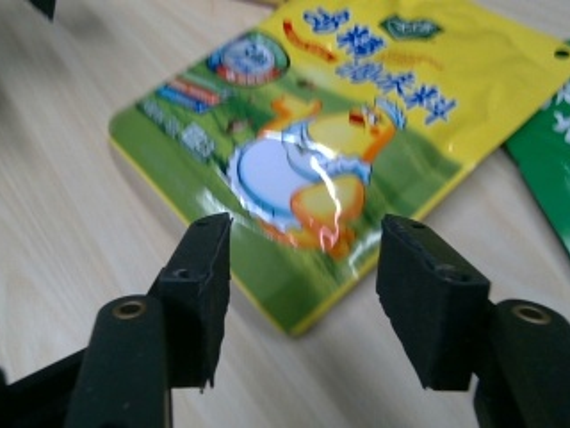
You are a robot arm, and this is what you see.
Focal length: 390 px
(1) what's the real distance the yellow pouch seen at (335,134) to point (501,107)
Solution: 79 mm
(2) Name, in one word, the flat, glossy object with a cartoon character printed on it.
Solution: Pouch
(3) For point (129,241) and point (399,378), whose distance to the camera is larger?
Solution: point (129,241)
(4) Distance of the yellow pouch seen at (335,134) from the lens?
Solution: 168 mm
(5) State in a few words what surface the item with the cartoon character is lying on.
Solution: A light wood-grain surface
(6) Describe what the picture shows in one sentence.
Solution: Two black gripper fingers reach toward a shiny yellow and green pouch with a cartoon character on it, lying on a light wood-grain surface with part of another green item at the right.
